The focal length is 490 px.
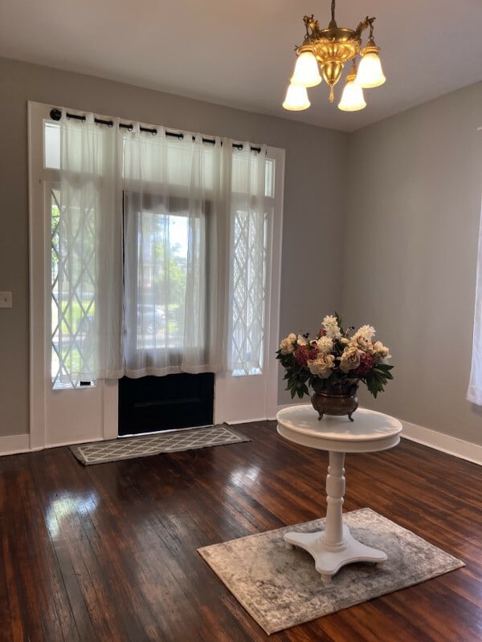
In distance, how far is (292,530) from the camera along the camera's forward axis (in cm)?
252

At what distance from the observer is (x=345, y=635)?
5.89ft

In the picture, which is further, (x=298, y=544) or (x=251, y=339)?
(x=251, y=339)

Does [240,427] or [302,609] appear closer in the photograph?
[302,609]

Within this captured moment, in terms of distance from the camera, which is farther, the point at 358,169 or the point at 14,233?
the point at 358,169

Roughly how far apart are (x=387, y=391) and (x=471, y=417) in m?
0.86

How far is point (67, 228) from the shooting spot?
3566mm

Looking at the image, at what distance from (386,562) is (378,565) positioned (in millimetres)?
57

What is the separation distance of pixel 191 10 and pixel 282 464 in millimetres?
2897

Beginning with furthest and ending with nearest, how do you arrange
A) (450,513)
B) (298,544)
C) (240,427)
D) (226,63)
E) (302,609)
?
(240,427), (226,63), (450,513), (298,544), (302,609)

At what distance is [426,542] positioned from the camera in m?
2.46

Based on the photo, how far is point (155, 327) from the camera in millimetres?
3902

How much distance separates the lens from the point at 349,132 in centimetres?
482

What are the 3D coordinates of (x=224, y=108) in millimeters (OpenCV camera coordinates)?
(-140, -1801, 4172)

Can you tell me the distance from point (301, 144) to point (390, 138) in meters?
0.80

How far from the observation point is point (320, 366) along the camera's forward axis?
2035mm

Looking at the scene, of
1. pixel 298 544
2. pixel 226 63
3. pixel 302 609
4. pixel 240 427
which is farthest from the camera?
pixel 240 427

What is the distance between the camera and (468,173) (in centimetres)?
367

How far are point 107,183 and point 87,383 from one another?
5.02 ft

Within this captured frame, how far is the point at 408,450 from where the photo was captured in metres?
3.85

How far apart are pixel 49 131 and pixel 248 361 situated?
2397mm

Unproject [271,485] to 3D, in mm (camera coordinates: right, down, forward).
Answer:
(196, 1041, 3117)

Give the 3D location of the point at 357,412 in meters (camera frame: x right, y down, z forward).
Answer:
(0.56, 0.44, 2.38)
